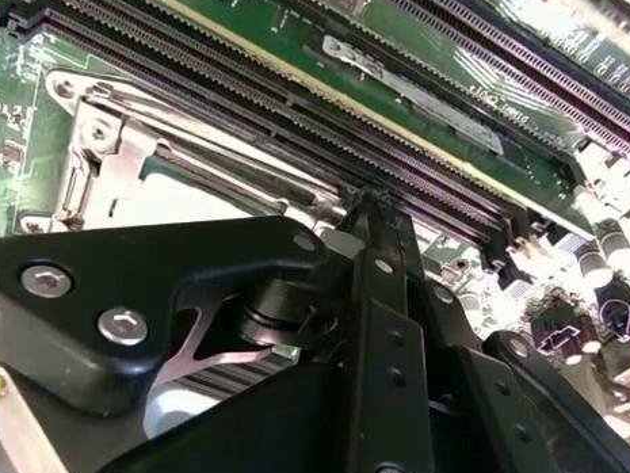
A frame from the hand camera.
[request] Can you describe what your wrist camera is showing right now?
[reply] A black gripper with silver screws reaches in from the bottom of the view over a green circuit board. Long dark slots run diagonally across the board, with a green module seated among them and a metal frame on the left. Some cylindrical components are visible at the right edge.
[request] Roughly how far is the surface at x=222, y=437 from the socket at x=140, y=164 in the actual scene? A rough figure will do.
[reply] 102mm.
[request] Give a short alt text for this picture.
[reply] Black gripper over a computer motherboard
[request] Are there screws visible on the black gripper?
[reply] Yes, several are visible.
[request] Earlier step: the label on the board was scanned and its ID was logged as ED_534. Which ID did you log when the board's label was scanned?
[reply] ED_534
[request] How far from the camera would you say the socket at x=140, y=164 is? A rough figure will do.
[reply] 152mm.
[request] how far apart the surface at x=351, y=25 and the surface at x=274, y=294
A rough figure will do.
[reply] 66mm.
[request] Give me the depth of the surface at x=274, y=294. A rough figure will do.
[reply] 109mm.
